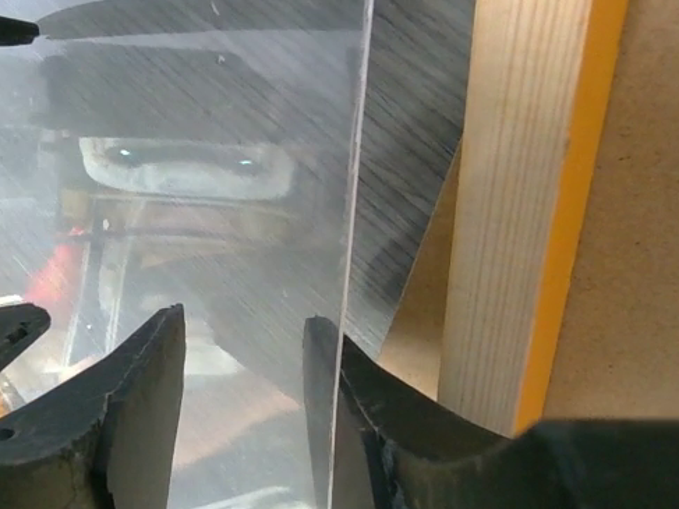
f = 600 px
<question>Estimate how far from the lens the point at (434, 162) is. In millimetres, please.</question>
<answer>128 mm</answer>
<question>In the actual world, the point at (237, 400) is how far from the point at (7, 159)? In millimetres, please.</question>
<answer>139 mm</answer>
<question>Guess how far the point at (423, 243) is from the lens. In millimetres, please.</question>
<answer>136 mm</answer>
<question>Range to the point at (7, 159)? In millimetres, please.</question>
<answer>233 mm</answer>
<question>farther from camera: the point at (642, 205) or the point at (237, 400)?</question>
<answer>The point at (237, 400)</answer>
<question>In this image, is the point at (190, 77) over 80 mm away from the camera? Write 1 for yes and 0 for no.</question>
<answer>1</answer>
